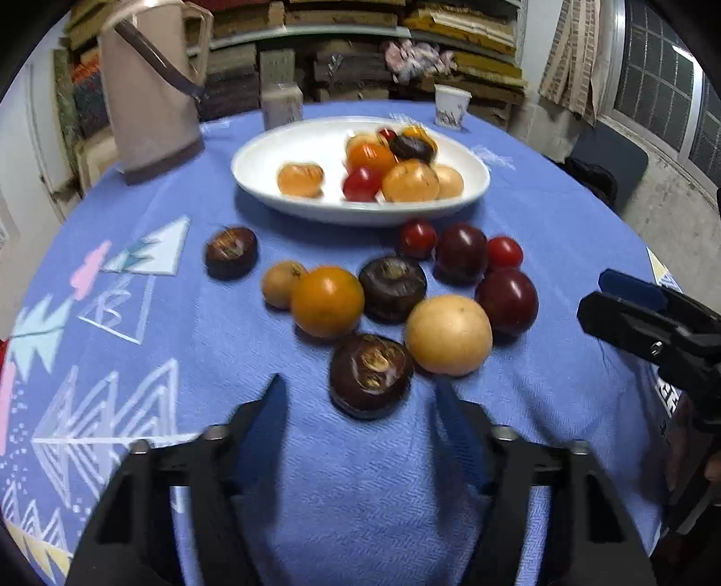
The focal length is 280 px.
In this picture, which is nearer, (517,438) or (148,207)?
(517,438)

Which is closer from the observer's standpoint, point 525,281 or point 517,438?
point 517,438

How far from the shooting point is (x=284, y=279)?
0.149m

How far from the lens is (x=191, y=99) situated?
30.0 centimetres

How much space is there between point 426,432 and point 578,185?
0.501 m

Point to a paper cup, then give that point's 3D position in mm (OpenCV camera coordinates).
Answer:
(451,106), at (173, -359, 425)

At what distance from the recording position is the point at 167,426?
0.108 meters

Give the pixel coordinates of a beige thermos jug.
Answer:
(152, 90)

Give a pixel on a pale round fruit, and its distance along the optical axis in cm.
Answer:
(448, 335), 12.0 cm

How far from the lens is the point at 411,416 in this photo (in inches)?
4.82

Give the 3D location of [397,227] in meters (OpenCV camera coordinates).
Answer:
(0.030, -0.053, 0.219)

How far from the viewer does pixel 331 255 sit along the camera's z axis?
0.195 metres

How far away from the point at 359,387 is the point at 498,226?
0.686ft

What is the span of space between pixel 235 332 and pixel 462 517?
0.507 ft

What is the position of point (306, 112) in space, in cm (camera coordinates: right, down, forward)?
(-11.4, -38.5, 49.5)

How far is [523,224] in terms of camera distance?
0.242 m

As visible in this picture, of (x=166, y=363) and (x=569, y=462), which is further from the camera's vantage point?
(x=166, y=363)

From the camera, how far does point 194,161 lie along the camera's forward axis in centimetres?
34.2

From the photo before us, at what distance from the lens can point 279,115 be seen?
34.7 centimetres

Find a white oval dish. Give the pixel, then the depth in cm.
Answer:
(256, 169), 25.2 cm

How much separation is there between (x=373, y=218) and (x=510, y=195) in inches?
8.18

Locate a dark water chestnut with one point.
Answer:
(372, 381)
